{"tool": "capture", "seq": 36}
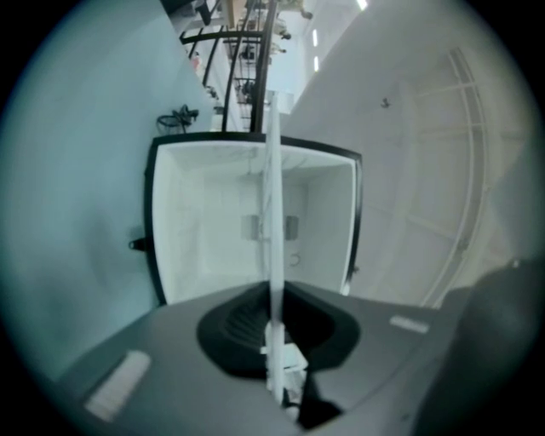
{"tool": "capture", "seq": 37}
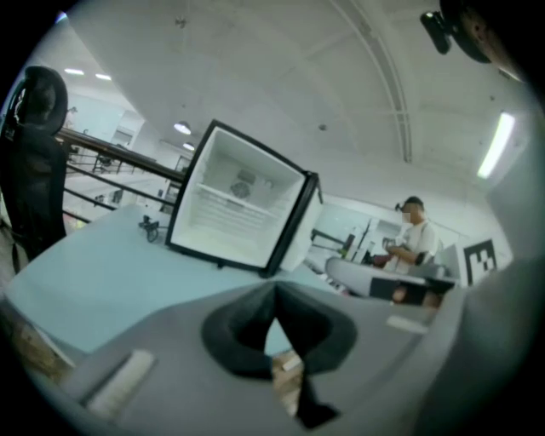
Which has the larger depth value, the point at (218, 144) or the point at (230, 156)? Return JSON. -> {"estimate": "point at (230, 156)"}
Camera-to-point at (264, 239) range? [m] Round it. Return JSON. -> {"estimate_m": 0.60}
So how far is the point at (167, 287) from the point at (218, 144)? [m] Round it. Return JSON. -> {"estimate_m": 0.51}
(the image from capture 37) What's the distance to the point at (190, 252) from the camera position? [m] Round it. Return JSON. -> {"estimate_m": 0.40}
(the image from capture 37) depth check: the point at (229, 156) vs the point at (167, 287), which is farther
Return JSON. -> {"estimate": "point at (229, 156)"}
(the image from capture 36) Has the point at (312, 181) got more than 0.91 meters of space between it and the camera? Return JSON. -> {"estimate": false}
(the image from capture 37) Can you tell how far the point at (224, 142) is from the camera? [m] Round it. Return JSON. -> {"estimate_m": 0.42}
